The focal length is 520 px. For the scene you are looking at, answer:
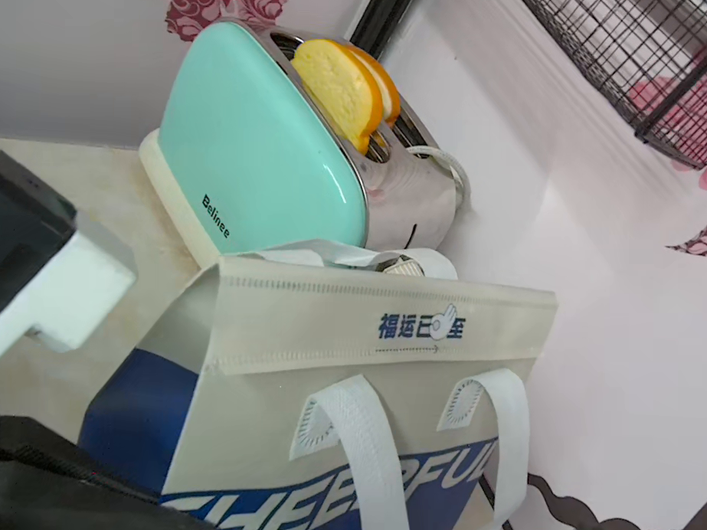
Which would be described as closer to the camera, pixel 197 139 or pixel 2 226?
pixel 2 226

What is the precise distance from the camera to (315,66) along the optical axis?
448 millimetres

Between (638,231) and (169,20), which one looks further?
(169,20)

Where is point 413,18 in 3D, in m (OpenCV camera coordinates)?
(0.074, -0.275, 0.613)

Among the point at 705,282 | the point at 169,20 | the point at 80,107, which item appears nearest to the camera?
the point at 705,282

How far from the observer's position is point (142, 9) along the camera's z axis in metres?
0.52

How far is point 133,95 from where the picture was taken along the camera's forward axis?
1.922ft

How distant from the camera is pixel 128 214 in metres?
0.52

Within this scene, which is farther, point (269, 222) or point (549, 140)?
point (549, 140)

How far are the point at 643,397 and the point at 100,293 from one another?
438mm

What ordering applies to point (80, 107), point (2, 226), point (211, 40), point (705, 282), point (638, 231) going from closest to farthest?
1. point (2, 226)
2. point (705, 282)
3. point (638, 231)
4. point (211, 40)
5. point (80, 107)

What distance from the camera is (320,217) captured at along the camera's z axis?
405 mm

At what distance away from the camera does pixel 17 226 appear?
14.5cm

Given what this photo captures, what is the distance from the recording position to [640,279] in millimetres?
426

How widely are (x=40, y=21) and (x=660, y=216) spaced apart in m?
0.57

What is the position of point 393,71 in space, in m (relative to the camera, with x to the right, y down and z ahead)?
(0.053, -0.226, 0.644)

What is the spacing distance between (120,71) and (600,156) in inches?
19.00

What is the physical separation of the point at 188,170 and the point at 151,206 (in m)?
0.06

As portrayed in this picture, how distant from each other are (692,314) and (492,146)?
25.0 cm

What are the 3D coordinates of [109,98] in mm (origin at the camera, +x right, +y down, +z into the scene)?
(-252, -163, 576)

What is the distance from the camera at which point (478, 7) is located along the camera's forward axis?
1.787 feet

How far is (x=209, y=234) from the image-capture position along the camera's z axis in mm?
493

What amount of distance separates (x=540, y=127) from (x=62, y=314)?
0.46 m
